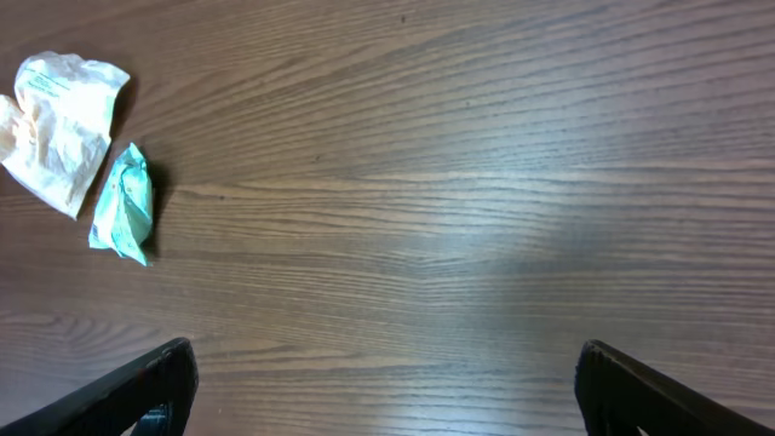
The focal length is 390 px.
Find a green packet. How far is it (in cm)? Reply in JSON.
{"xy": [122, 224], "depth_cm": 41.4}
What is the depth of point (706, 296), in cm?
27.2
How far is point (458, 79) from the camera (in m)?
0.330
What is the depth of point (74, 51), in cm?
49.5
